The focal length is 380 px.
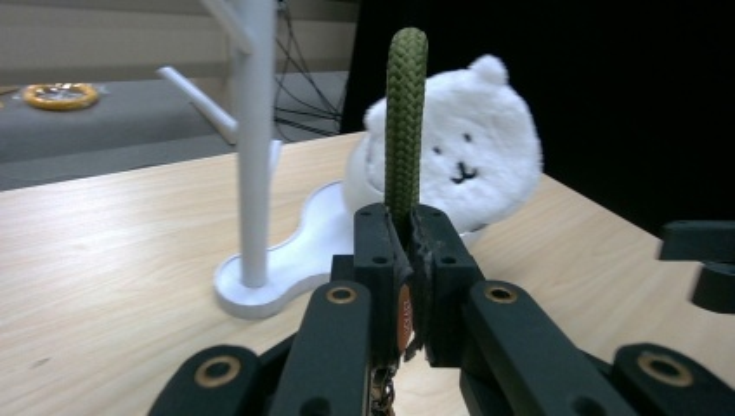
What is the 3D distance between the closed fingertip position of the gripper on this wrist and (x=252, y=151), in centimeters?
13.5

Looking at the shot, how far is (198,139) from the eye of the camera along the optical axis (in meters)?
1.72

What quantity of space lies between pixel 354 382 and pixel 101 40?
5.206 feet

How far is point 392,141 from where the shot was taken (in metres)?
0.10

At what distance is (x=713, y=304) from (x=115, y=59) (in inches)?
64.06

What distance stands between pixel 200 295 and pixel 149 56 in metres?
1.40

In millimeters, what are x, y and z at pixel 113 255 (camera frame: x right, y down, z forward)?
(-204, 38, 301)

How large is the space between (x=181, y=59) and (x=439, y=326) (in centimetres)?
163.5

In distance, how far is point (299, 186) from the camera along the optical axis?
1.414 ft

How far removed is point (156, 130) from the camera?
171.2 centimetres

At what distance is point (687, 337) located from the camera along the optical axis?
0.35 metres

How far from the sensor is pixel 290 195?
41.5cm

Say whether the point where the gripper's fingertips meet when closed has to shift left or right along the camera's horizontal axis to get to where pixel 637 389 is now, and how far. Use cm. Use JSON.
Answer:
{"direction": "right", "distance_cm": 2.8}

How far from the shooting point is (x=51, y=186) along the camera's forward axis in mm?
354

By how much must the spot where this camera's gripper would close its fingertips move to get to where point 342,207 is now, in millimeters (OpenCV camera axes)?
(-35, -9, 277)

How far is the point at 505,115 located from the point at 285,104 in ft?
6.54

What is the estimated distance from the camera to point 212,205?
1.232 feet

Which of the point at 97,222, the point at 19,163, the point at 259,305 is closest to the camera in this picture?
the point at 259,305

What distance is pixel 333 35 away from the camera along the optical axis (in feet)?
5.96

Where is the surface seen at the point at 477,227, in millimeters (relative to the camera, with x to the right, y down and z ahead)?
(89, 16, 305)

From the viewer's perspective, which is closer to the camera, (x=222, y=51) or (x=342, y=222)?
(x=342, y=222)

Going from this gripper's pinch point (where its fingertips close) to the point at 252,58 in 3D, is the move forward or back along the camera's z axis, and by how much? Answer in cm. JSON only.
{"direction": "forward", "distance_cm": 7.3}

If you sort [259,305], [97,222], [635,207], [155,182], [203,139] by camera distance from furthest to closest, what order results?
1. [203,139]
2. [635,207]
3. [155,182]
4. [97,222]
5. [259,305]

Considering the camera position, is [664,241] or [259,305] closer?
[664,241]

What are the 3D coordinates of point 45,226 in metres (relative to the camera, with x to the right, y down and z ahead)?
(-0.270, 0.015, 0.313)

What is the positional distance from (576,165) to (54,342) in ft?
3.42
